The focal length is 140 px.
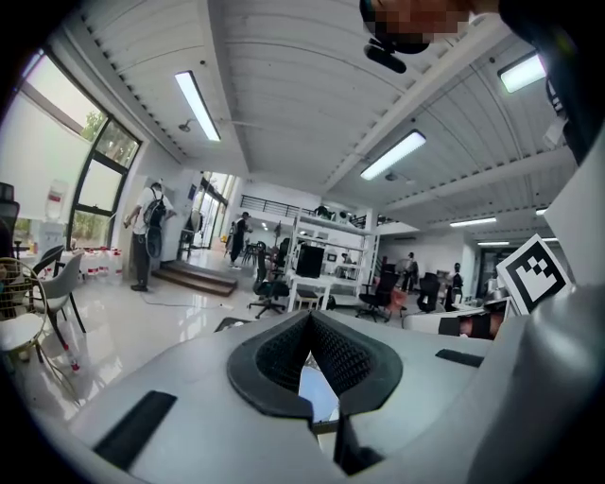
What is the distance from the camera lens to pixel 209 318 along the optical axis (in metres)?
1.536

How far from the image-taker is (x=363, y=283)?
11.249 ft

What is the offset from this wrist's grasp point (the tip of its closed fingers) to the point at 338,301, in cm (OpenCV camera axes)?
(71.2, 129.0, 290.0)

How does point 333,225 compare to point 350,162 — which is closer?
point 350,162

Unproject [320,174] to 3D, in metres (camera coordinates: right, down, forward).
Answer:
(0.312, -1.445, 2.937)

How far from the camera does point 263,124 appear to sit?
171.4 cm

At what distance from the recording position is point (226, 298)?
2249 mm

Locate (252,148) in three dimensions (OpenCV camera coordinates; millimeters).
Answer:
(-1005, -1728, 2325)

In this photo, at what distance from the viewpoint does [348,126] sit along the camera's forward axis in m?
1.559

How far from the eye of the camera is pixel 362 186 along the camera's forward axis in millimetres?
3032

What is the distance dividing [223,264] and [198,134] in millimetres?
3146

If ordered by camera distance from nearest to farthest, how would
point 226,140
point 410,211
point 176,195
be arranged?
point 226,140, point 176,195, point 410,211

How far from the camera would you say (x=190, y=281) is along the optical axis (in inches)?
88.93

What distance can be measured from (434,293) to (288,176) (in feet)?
13.480

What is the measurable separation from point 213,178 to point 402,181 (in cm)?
603.8

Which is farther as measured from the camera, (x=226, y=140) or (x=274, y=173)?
(x=274, y=173)

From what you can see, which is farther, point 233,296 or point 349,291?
point 349,291

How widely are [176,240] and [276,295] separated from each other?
2.791 metres

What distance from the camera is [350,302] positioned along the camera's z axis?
119.85 inches

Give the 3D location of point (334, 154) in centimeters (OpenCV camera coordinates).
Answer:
(47.3, -148.3, 221.9)

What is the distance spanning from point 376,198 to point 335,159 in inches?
69.24

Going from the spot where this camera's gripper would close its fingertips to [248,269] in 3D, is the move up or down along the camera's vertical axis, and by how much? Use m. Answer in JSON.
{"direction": "down", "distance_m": 0.753}

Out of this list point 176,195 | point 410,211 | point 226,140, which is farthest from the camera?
point 410,211

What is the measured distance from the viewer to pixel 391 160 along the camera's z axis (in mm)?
1591

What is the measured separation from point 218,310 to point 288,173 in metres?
3.022

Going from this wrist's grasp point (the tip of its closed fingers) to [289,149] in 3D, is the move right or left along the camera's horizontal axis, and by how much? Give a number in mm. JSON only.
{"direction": "left", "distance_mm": 304}

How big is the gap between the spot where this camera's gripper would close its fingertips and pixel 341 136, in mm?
2345
